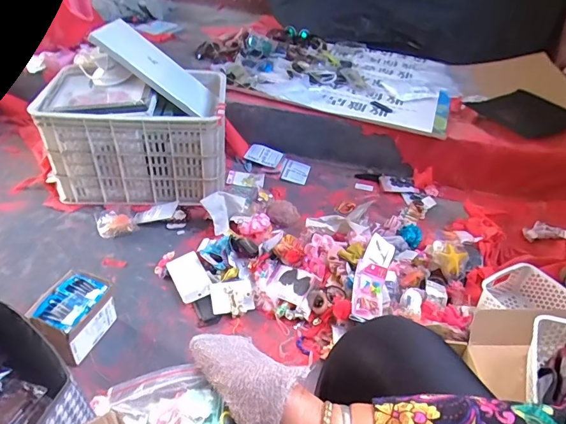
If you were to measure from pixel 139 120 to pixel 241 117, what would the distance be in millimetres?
527

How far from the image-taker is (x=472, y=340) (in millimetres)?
872

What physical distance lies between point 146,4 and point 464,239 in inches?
90.21

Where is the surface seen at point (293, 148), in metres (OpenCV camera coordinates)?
(0.042, -0.251, 1.598)

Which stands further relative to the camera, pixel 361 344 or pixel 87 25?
pixel 87 25

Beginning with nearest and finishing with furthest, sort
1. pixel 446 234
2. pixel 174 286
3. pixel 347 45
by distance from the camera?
pixel 174 286
pixel 446 234
pixel 347 45

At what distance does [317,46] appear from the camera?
2.14 metres

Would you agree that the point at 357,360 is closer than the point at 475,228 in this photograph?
Yes

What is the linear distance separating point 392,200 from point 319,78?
676mm

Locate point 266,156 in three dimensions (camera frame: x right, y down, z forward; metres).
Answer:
(-0.063, -0.217, 1.570)

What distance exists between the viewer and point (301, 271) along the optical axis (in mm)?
1023

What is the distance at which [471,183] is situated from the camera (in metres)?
1.47

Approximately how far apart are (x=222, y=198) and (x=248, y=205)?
0.10 metres

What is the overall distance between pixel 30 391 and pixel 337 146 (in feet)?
3.94

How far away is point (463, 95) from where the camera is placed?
5.598 ft

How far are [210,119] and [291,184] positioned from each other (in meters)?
0.43

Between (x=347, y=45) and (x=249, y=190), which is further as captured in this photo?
(x=347, y=45)

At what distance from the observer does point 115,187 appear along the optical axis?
1.24 metres

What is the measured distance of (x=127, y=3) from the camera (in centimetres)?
240.2

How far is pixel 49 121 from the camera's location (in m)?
1.07

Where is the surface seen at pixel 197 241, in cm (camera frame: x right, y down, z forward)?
(-24.4, 8.5, 115.7)

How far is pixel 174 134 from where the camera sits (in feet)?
3.79

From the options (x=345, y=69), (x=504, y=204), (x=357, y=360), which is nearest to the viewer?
(x=357, y=360)
